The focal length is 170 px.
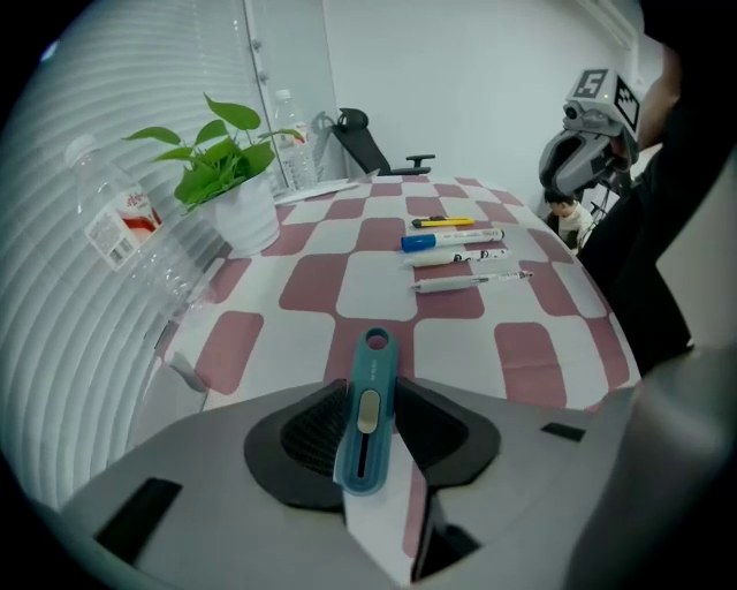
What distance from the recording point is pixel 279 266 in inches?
8.01

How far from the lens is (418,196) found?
0.30 meters

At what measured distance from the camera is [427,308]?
0.496 ft

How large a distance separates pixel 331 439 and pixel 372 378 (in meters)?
0.04

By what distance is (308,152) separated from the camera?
1.004 ft

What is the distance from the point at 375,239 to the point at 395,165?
1626mm

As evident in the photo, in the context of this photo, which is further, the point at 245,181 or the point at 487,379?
the point at 245,181

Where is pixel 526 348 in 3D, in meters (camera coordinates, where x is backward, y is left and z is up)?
(-0.116, -0.136, -0.047)

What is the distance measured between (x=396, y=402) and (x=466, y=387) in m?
0.06

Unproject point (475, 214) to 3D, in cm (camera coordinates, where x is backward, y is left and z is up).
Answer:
(-25.3, -17.9, 13.5)

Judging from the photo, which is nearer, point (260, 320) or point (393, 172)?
point (260, 320)

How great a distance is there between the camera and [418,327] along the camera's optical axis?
0.14 meters

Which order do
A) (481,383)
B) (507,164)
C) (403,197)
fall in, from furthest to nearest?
(507,164) > (403,197) > (481,383)

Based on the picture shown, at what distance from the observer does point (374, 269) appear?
186 mm

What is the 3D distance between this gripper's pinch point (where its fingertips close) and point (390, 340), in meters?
0.02

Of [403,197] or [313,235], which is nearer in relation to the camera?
[313,235]

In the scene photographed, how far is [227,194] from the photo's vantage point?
0.14 metres

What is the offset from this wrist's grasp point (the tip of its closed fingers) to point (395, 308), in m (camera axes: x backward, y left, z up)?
(-0.044, -0.015, 0.041)

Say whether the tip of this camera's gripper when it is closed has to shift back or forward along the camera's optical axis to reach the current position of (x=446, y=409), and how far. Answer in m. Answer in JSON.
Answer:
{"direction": "back", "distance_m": 0.050}

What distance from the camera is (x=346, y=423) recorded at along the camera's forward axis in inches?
3.65

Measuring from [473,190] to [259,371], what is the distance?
1.606ft

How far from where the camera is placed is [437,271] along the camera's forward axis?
178 millimetres

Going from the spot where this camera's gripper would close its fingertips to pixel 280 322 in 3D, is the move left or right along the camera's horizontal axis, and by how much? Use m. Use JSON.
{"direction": "left", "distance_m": 0.093}

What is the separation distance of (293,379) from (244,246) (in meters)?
0.20

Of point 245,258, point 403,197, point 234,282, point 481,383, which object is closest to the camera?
point 481,383

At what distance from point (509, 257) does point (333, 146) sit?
1357mm

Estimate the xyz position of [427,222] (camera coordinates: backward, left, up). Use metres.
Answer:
(-0.223, -0.081, 0.099)
